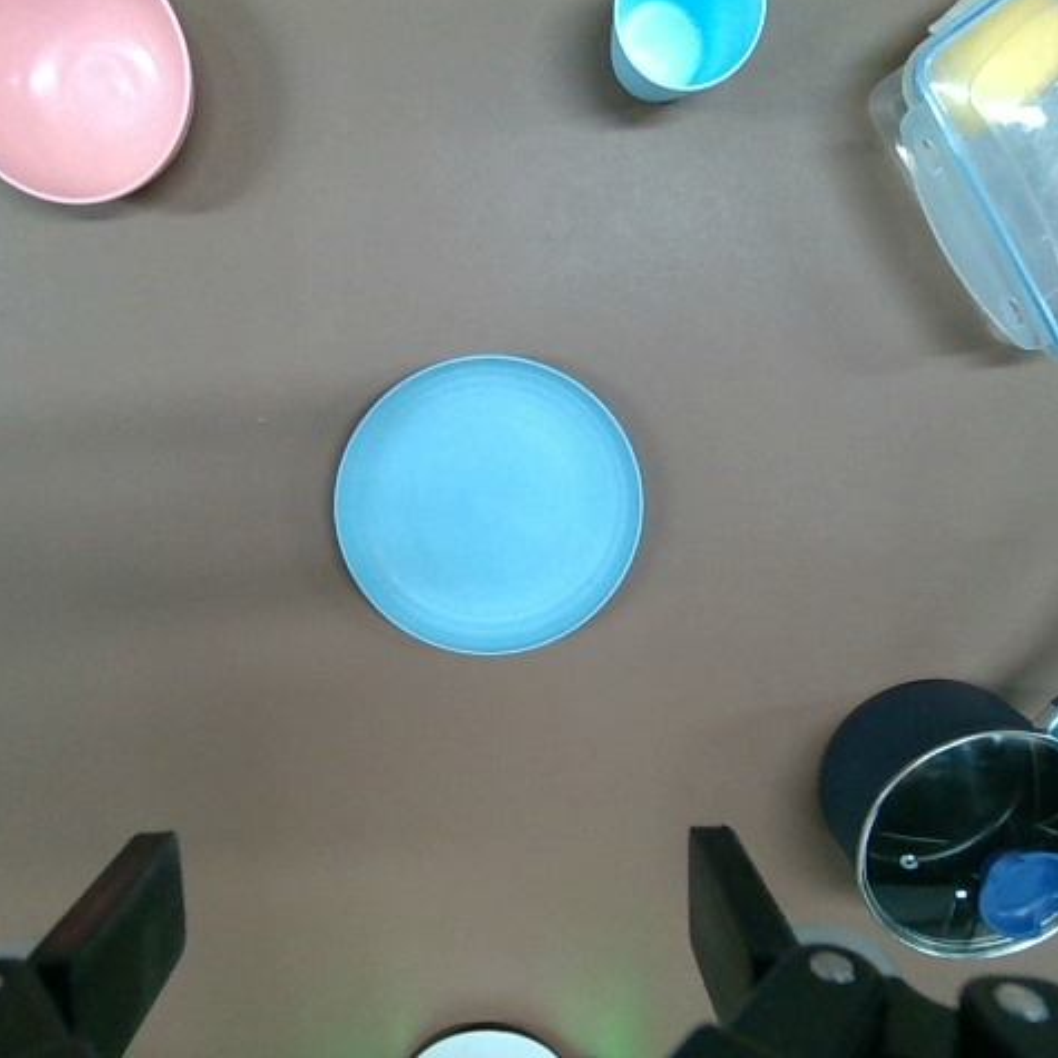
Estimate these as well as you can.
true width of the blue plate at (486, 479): 204 millimeters
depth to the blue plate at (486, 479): 580 millimeters
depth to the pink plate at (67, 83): 506 millimeters
